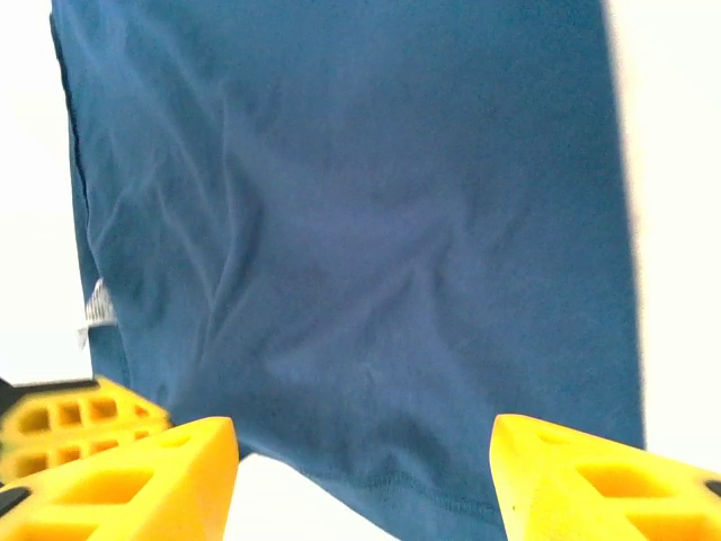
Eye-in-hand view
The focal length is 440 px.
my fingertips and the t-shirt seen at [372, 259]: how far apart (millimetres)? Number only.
121
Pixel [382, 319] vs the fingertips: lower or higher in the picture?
higher
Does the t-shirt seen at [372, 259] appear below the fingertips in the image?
no
